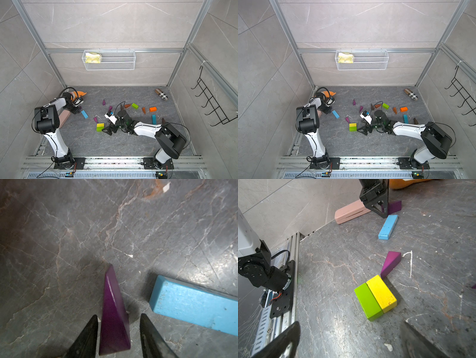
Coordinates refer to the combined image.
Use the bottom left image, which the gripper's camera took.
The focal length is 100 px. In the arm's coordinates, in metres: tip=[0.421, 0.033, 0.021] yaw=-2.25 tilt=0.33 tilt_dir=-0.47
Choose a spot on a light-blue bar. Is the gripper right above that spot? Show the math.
Light-blue bar: pixel (205, 309)
Where the gripper would land: (118, 320)
Gap right in the picture ≈ 0.070 m
Gap up in the picture ≈ 0.018 m
Picture right, in the arm's axes = (cos(yaw), sin(yaw)) = (cos(-2.25), sin(-2.25)) = (-0.628, -0.778)
Picture up, in the arm's axes = (-sin(yaw), cos(yaw)) = (0.778, -0.628)
Move = gap right × picture right + gap up × picture up = 0.070 × (-0.628, -0.778) + 0.018 × (0.778, -0.628) = (-0.030, -0.066) m
Goal = tip + move = (0.421, 0.033) + (-0.030, -0.066) = (0.391, -0.033) m
Distance to move = √((-0.030)² + (-0.066)²) = 0.072 m
Lined up (within 0.02 m)? 0.072 ≥ 0.02, so no
